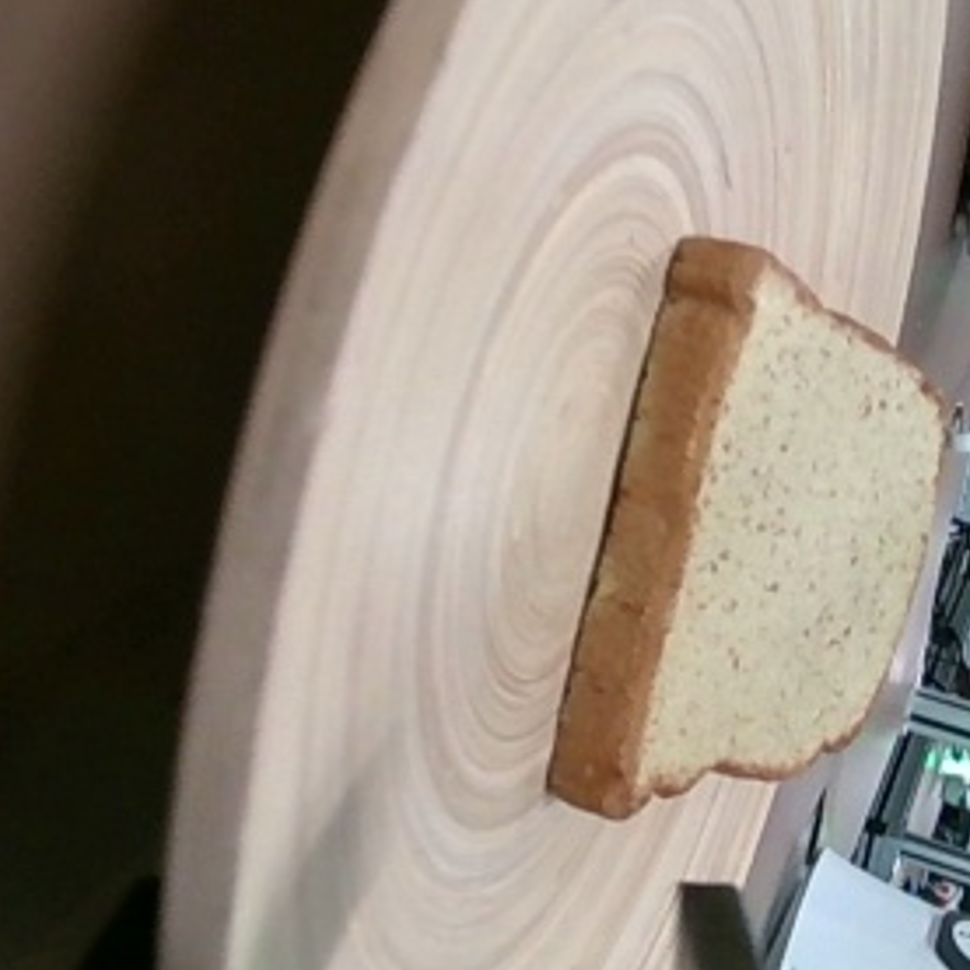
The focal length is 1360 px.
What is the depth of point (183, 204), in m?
0.15
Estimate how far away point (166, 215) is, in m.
0.15
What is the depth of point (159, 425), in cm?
15.5
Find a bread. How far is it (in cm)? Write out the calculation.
Pixel: (761, 562)
Opposite edges: (708, 772), (822, 306)
Size in pixels = sqrt((822 - 708)^2 + (772 - 306)^2) = 480 px
True size ≈ 10.3 cm
Depth = focal length * true size / size in pixels = 1360 * 10.3 / 480 = 29.2 cm
